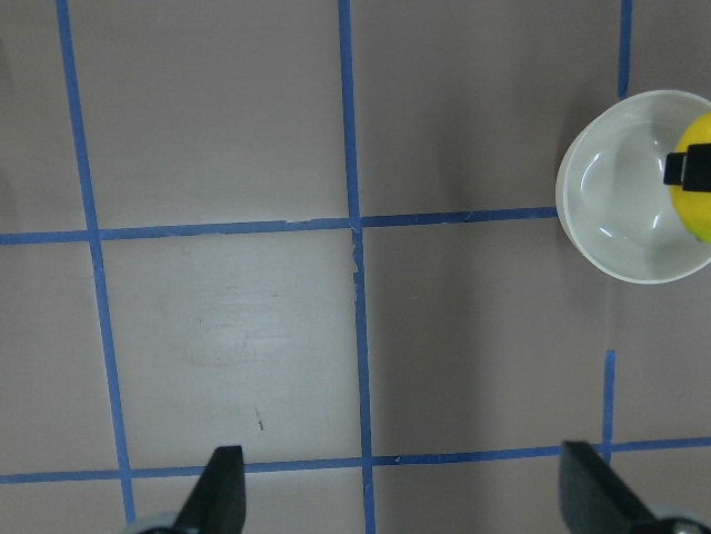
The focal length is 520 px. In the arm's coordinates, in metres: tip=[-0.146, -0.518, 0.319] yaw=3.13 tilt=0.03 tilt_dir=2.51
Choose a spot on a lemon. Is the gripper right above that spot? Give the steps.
Lemon: at (692, 205)
Going straight down, the gripper lands at: (366, 286)
Error right in the image ≈ 0.215 m
Error up in the image ≈ 0.070 m
Image right, in the arm's axes = (cos(yaw), sin(yaw)) = (cos(3.13), sin(3.13)) = (-1.000, 0.012)
Image up, in the arm's axes = (-sin(yaw), cos(yaw)) = (-0.012, -1.000)
Move = error right × image right + error up × image up = 0.215 × (-1.000, 0.012) + 0.070 × (-0.012, -1.000) = (-0.216, -0.067) m
New position = tip + move = (-0.146, -0.518) + (-0.216, -0.067) = (-0.362, -0.585) m
Length of the move = √((-0.216)² + (-0.067)²) = 0.226 m
Lined up (within 0.02 m)? 0.226 ≥ 0.02, so no
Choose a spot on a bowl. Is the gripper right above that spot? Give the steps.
Bowl: at (618, 216)
Going straight down, the gripper lands at: (366, 286)
Error right in the image ≈ 0.231 m
Error up in the image ≈ 0.059 m
Image right, in the arm's axes = (cos(yaw), sin(yaw)) = (cos(3.13), sin(3.13)) = (-1.000, 0.012)
Image up, in the arm's axes = (-sin(yaw), cos(yaw)) = (-0.012, -1.000)
Move = error right × image right + error up × image up = 0.231 × (-1.000, 0.012) + 0.059 × (-0.012, -1.000) = (-0.232, -0.056) m
New position = tip + move = (-0.146, -0.518) + (-0.232, -0.056) = (-0.378, -0.574) m
Length of the move = √((-0.232)² + (-0.056)²) = 0.239 m
Lined up (within 0.02 m)? 0.239 ≥ 0.02, so no
